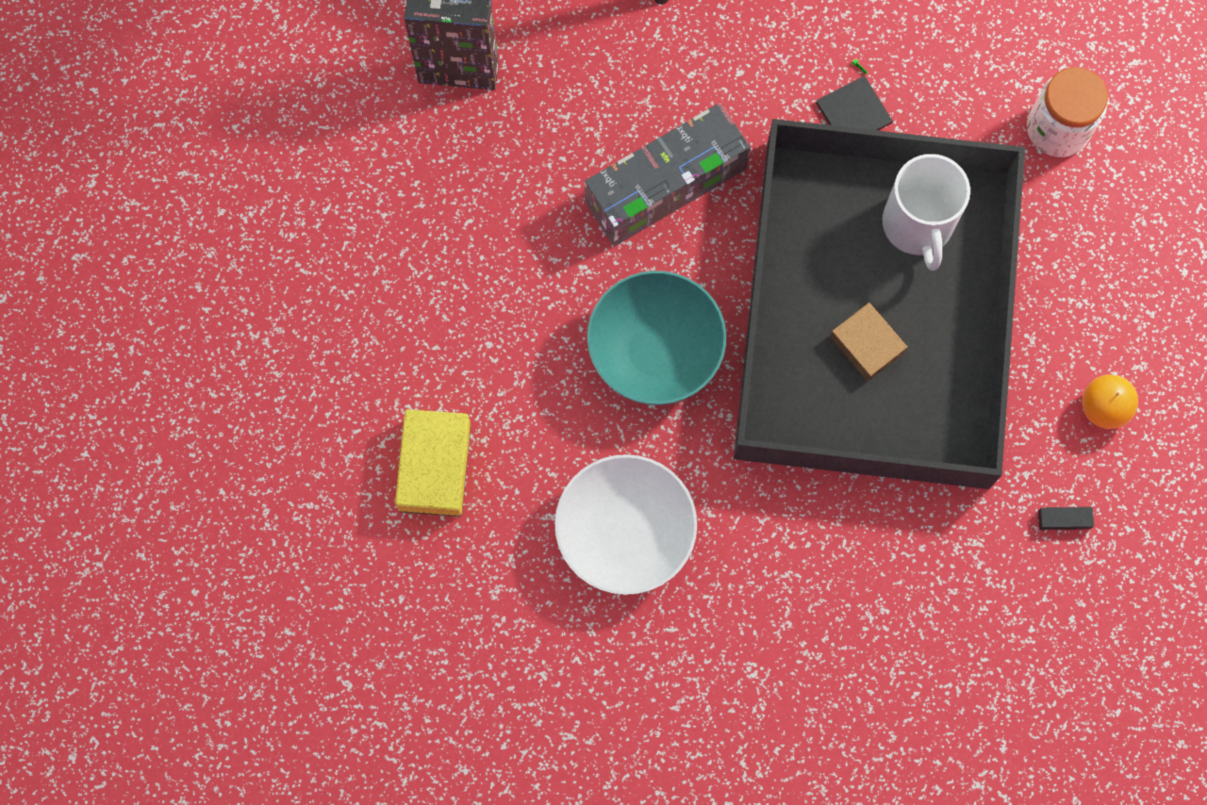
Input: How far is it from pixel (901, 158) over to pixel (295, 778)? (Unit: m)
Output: 1.02 m
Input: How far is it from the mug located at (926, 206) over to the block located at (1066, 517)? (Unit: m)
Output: 0.41 m
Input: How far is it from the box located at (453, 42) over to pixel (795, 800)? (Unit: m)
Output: 0.96 m
